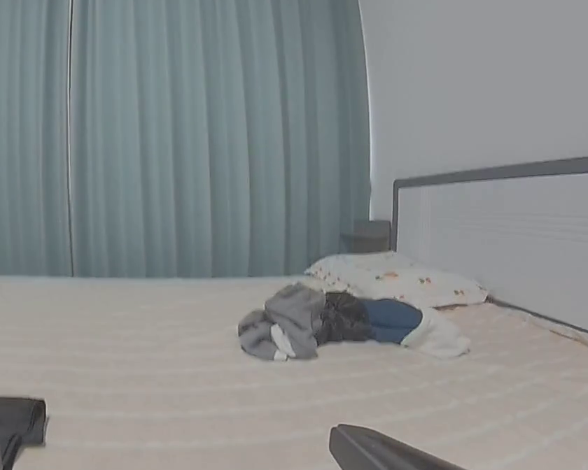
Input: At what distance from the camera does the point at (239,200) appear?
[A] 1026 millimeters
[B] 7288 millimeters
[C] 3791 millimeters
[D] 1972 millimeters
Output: D
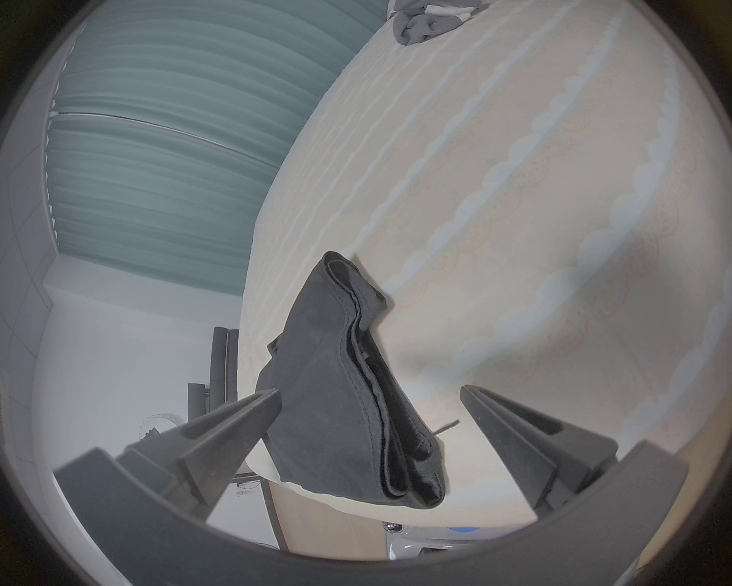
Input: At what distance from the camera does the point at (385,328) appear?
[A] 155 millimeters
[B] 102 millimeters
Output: A
